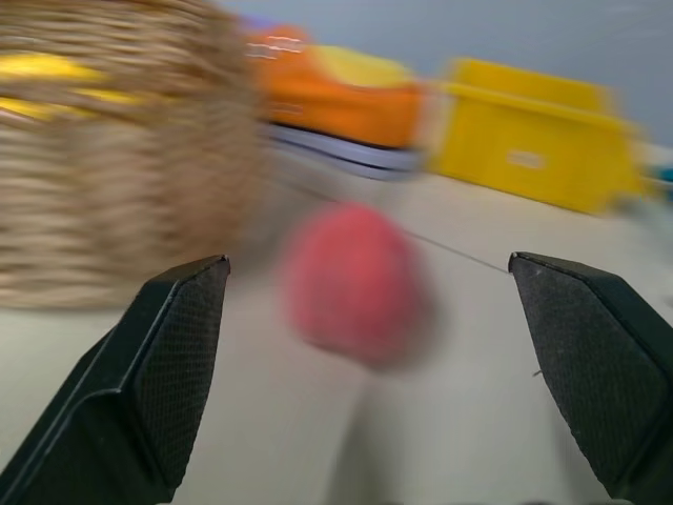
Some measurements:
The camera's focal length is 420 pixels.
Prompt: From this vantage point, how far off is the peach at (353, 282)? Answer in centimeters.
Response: approximately 16.7 cm

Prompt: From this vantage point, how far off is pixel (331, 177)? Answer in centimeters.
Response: approximately 33.4 cm

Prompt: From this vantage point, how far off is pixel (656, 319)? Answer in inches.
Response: approximately 2.5 in

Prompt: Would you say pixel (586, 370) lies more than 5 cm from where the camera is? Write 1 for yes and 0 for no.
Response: 1

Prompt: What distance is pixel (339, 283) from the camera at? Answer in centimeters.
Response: approximately 16.9 cm

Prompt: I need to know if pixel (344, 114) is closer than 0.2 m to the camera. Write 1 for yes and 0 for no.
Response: 0

